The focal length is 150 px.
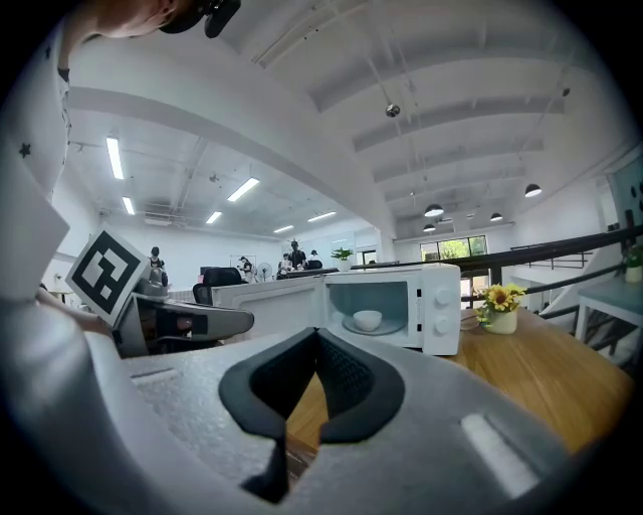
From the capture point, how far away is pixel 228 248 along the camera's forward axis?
5.449 m

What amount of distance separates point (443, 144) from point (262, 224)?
636.8 cm

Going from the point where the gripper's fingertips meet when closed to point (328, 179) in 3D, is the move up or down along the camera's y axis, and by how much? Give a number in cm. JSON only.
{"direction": "up", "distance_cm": 115.1}

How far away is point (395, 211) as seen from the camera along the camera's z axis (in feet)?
17.608

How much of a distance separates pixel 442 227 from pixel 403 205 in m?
1.770

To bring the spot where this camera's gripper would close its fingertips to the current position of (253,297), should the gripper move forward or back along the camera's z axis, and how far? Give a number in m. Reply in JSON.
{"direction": "forward", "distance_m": 0.239}

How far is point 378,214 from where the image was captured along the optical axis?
4009 mm

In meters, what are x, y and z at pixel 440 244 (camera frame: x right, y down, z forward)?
(4.460, -0.378, 4.723)

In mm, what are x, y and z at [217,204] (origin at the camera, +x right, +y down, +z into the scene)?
(-3372, -1675, 4363)

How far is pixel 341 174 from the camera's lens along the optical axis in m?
2.422

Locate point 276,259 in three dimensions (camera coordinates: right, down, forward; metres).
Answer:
(-1.763, 0.157, 6.171)

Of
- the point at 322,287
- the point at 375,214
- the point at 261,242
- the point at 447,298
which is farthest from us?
the point at 261,242

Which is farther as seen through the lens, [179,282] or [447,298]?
[179,282]

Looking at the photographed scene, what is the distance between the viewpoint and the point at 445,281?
31.3 centimetres

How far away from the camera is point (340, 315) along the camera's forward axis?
64.4cm

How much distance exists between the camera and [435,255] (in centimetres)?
480.8

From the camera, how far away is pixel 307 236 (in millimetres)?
6079

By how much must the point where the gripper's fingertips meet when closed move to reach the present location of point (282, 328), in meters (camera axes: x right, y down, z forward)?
(-0.098, 0.158, 0.301)

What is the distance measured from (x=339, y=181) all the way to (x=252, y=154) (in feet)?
4.752

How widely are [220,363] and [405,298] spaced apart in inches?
28.00

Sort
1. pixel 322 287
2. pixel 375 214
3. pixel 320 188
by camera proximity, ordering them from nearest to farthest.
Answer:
pixel 322 287 < pixel 320 188 < pixel 375 214

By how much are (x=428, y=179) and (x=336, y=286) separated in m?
4.955

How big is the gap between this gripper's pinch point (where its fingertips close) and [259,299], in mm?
299

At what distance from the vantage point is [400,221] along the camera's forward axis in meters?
5.648

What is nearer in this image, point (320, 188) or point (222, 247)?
point (320, 188)

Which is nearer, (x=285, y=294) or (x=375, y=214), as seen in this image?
(x=285, y=294)

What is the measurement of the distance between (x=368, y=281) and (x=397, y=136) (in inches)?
141.36
